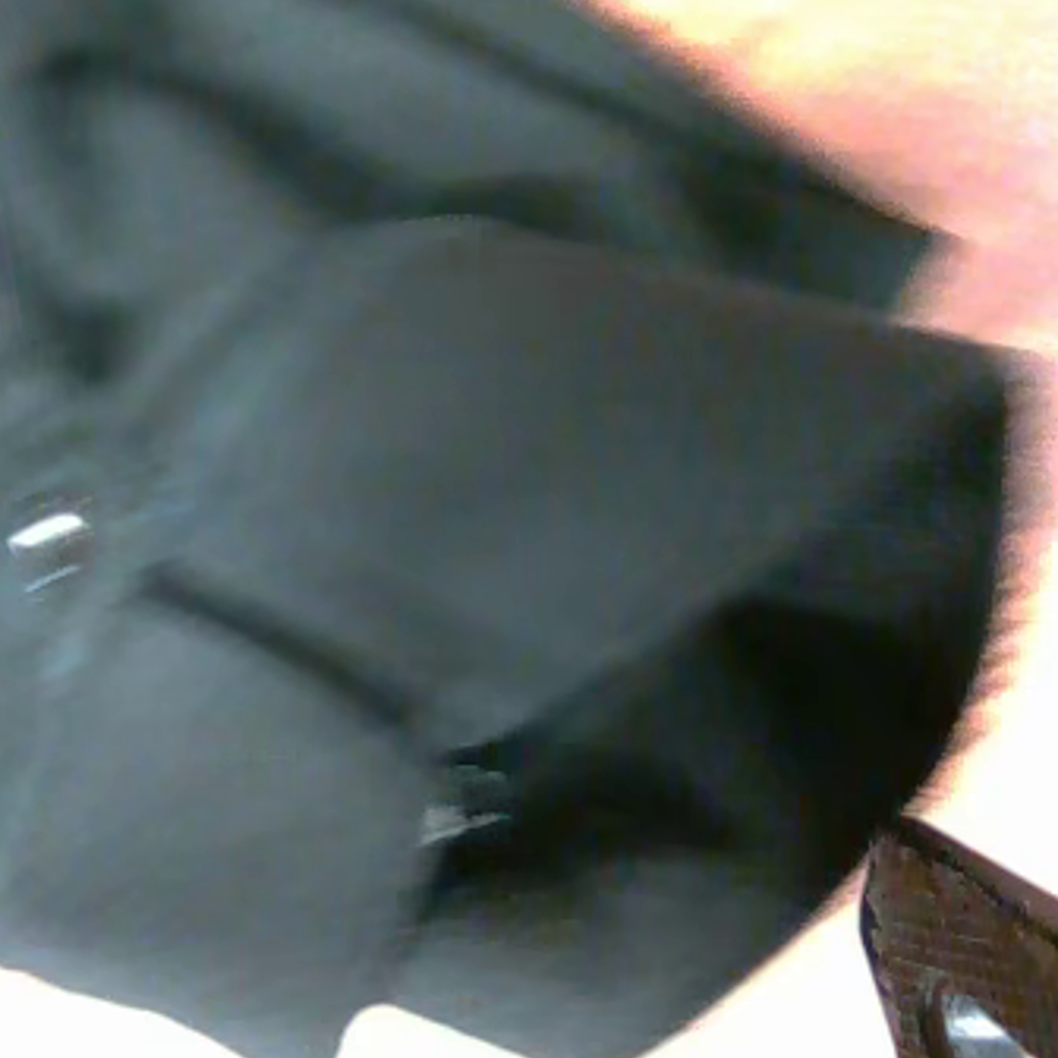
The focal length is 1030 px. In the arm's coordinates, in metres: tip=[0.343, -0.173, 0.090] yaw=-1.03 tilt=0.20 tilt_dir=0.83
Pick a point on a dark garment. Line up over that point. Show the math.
Dark garment: pixel (357, 580)
Spot straight below the gripper: (422, 572)
Offset right in the image ≈ -0.011 m
Offset up in the image ≈ -0.003 m
Image right, in the arm's axes = (cos(yaw), sin(yaw)) = (cos(-1.03), sin(-1.03)) = (0.515, -0.857)
Image up, in the arm's axes = (-sin(yaw), cos(yaw)) = (0.857, 0.515)
Move = offset right * image right + offset up * image up = -0.011 * (0.515, -0.857) + (-0.003) * (0.857, 0.515) = (-0.008, 0.008) m
New position = tip + move = (0.343, -0.173) + (-0.008, 0.008) = (0.335, -0.165) m
Distance to move = sqrt((-0.008)^2 + 0.008^2) = 0.011 m
Lined up to begin with (within 0.02 m)? 0.011 < 0.02, so yes
